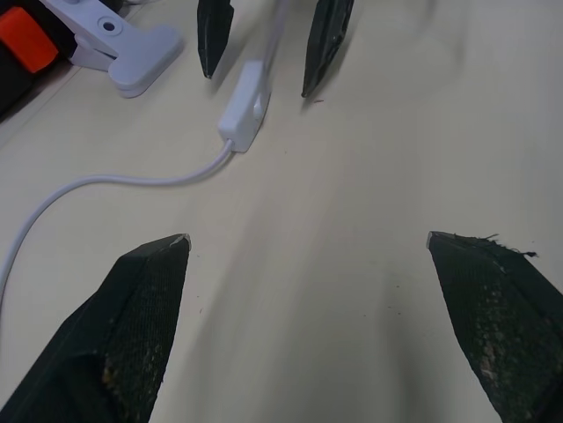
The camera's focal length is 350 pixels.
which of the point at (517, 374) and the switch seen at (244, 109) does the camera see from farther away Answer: the switch seen at (244, 109)
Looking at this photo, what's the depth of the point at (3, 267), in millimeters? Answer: 208 mm
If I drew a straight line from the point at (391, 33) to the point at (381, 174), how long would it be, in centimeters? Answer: 12.6 cm
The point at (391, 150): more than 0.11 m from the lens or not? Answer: yes
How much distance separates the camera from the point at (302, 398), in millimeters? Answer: 140 mm
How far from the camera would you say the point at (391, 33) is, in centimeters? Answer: 24.7 cm
